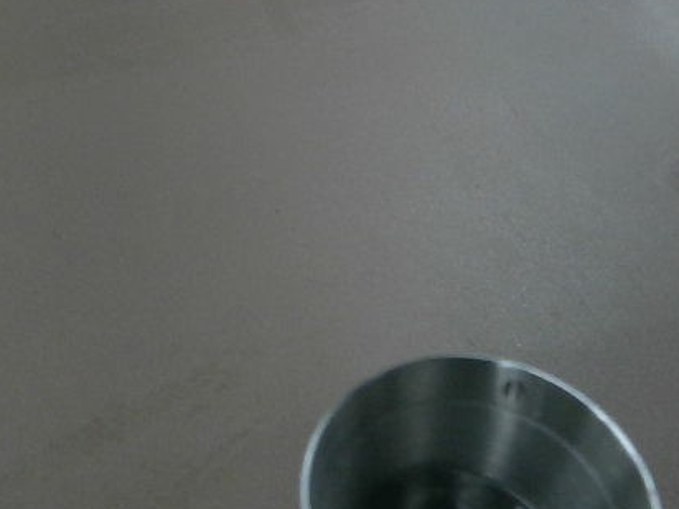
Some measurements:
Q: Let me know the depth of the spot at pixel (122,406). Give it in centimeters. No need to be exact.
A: 24 cm
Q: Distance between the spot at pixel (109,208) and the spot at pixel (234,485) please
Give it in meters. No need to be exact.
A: 0.12 m
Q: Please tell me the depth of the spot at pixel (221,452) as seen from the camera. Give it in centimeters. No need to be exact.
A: 23 cm
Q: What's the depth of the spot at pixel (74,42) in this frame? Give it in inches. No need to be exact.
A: 14 in
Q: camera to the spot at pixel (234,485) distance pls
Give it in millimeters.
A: 222 mm
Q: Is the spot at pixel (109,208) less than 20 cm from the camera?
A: no
